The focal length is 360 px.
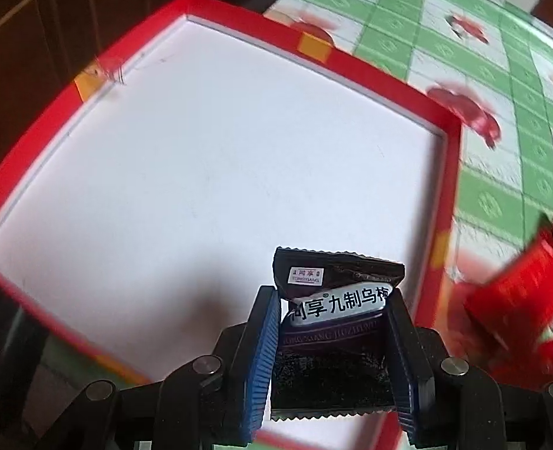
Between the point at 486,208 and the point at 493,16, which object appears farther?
the point at 493,16

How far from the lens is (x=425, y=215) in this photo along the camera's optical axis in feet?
0.779

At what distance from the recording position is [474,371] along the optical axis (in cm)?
7.0

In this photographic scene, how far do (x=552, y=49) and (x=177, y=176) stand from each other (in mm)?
619

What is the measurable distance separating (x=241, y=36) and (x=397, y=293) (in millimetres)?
257

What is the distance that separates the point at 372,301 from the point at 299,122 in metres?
0.174

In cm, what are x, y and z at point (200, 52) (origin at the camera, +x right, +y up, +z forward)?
(-6.5, 13.7, 26.5)

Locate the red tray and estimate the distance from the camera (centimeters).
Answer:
(379, 75), 26.1 centimeters

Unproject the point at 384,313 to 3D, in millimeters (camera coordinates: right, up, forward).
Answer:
(32, -27, 104)

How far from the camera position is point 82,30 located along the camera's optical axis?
0.836 metres

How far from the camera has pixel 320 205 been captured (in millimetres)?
224

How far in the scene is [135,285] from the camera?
0.185 metres

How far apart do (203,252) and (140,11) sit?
123.7 cm

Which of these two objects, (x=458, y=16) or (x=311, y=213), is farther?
(x=458, y=16)

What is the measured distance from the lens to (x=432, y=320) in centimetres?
17.9

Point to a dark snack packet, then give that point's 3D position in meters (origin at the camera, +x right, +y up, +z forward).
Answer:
[332,334], at (0.017, -0.035, 0.109)

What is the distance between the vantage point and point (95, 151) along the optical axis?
0.695 ft

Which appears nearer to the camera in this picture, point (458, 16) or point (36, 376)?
point (36, 376)

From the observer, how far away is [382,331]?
106 mm
